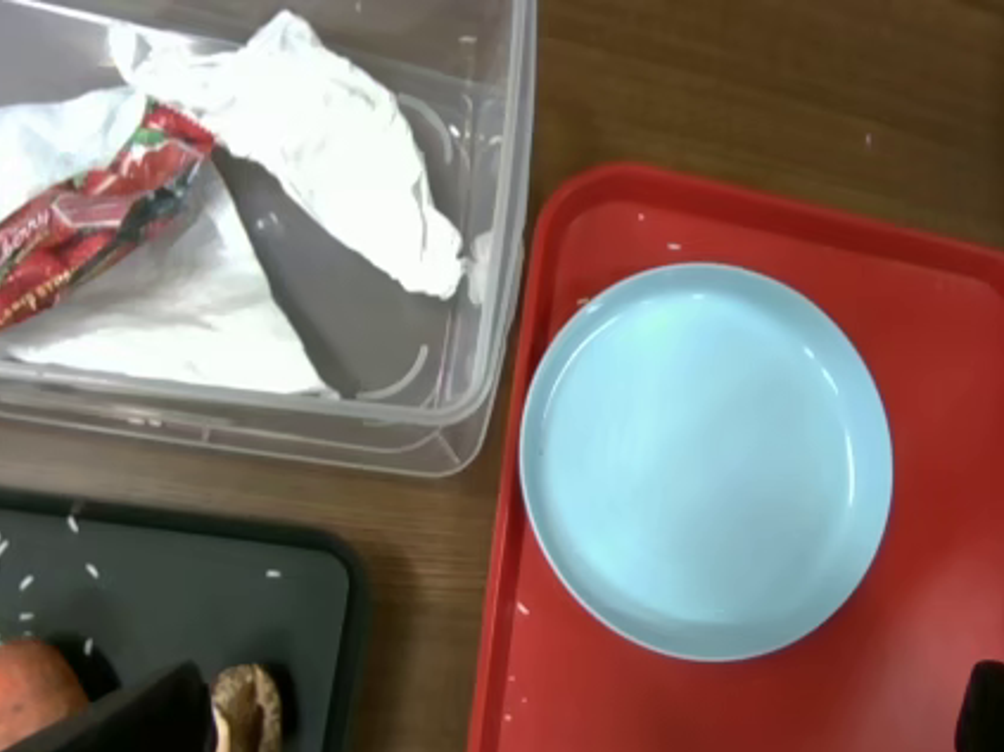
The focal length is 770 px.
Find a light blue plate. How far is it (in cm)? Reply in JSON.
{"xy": [703, 451], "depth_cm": 37.5}
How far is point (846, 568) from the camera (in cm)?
37.4
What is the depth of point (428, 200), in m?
0.33
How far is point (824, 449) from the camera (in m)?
0.39
